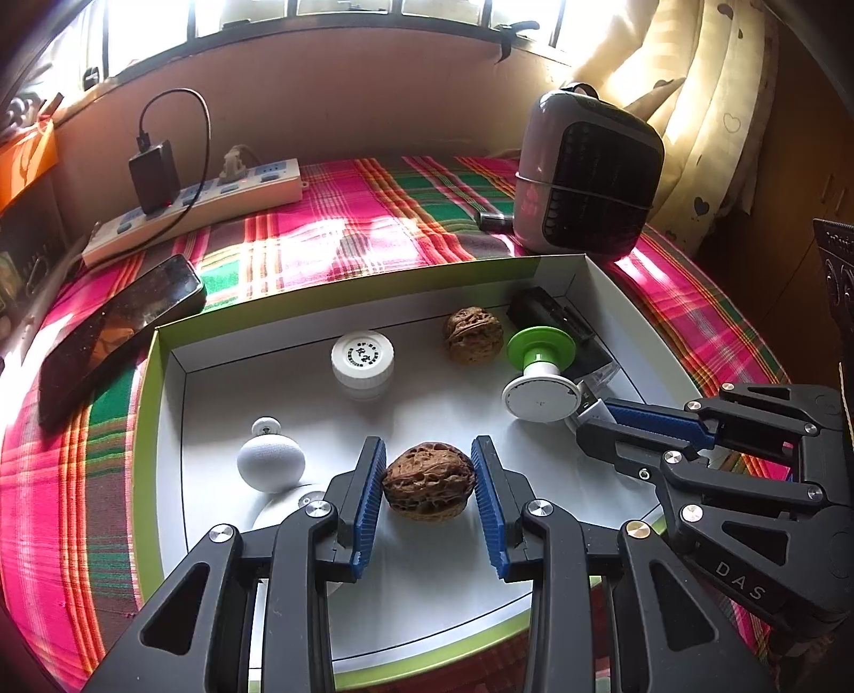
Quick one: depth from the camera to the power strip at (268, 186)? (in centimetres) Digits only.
24.2
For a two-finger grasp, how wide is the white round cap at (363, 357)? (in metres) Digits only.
0.026
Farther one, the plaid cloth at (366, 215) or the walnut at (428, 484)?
plaid cloth
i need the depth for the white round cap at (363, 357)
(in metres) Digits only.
0.135
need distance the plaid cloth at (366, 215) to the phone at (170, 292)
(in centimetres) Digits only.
16.8
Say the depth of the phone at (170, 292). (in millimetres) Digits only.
164
